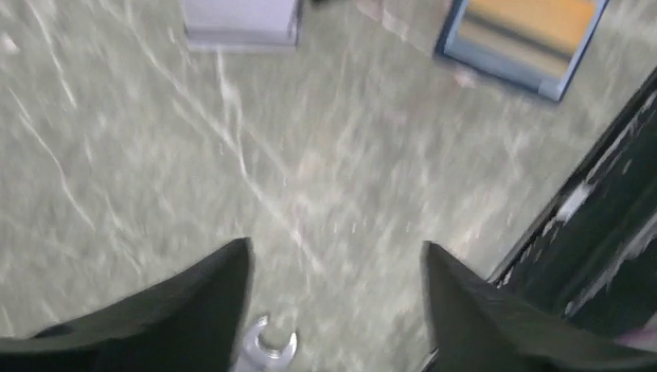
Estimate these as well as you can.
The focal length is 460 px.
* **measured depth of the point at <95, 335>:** 0.07 metres
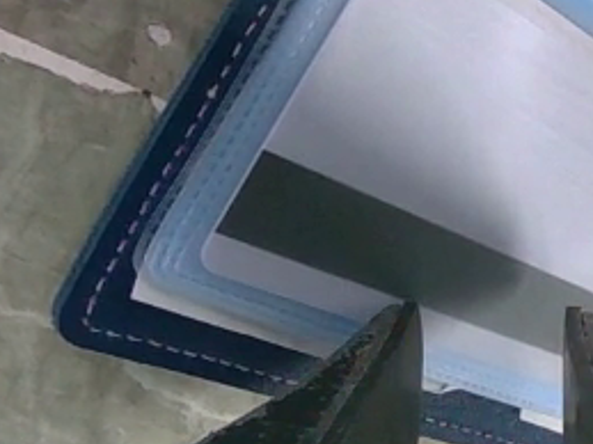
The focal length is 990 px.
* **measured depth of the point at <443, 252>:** 0.15 metres
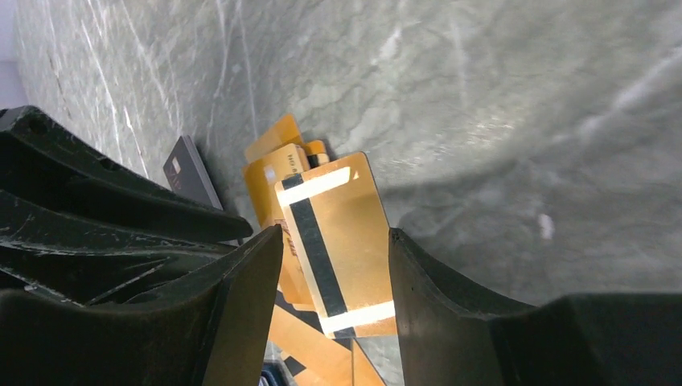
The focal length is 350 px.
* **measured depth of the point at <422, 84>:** 0.13 metres
